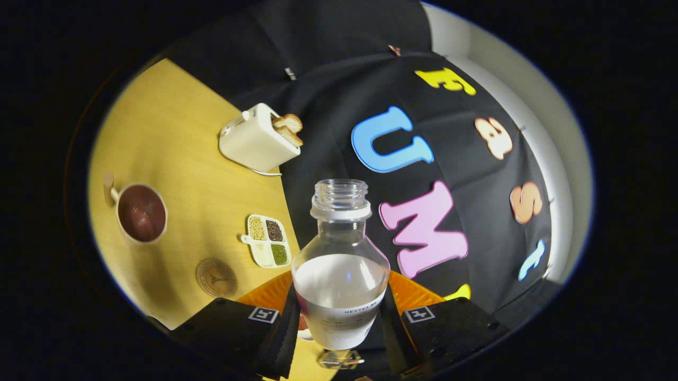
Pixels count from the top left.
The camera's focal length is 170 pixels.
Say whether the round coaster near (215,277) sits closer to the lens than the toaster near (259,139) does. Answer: Yes.
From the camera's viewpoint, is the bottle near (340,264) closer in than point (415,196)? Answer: Yes.
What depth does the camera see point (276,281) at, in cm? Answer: 11.0cm.
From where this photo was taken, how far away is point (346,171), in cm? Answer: 66.6cm.
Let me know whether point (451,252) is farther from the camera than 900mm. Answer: No.
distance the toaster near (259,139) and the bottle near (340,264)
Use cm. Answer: 40.5cm.
